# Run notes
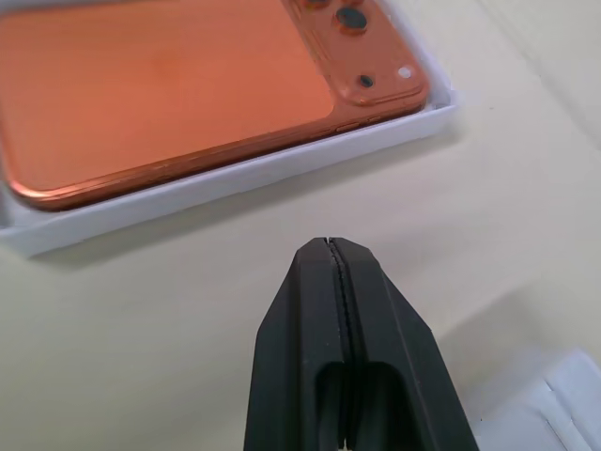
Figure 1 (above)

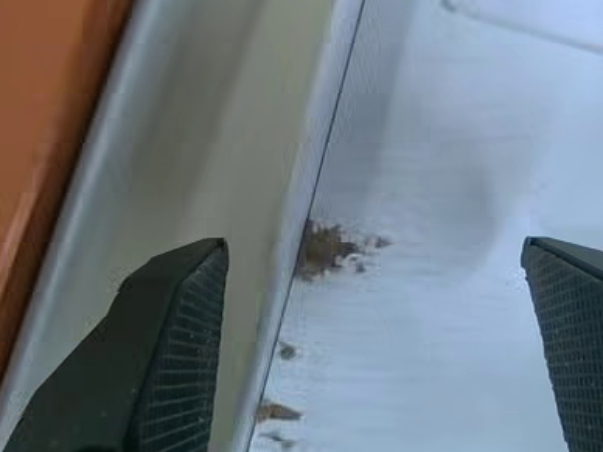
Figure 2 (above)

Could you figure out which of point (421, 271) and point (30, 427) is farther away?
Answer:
Point (421, 271).
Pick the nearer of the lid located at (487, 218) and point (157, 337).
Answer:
Point (157, 337).
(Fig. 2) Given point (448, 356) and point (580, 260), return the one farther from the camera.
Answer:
Point (448, 356).
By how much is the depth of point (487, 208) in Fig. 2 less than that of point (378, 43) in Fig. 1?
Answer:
4.5cm.
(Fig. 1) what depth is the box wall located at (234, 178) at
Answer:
13.1cm.
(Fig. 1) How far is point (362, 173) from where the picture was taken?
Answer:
15.0cm.
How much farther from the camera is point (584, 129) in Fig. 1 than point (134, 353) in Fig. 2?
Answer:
12.5cm.
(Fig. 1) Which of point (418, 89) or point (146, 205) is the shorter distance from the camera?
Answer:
Point (146, 205).
